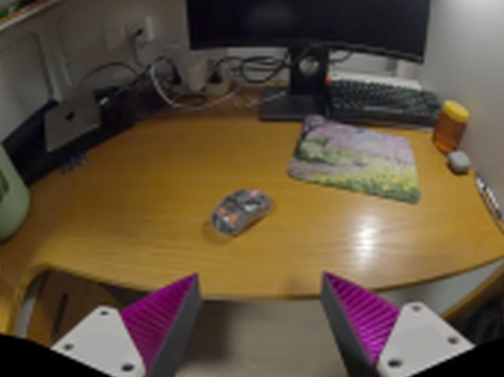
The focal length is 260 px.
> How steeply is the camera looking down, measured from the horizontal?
46 degrees
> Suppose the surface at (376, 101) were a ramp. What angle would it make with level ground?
15 degrees
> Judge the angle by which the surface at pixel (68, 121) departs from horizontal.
6 degrees
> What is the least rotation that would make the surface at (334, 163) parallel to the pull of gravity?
89 degrees
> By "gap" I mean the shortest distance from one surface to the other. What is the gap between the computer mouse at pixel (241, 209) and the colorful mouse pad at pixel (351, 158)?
85 mm
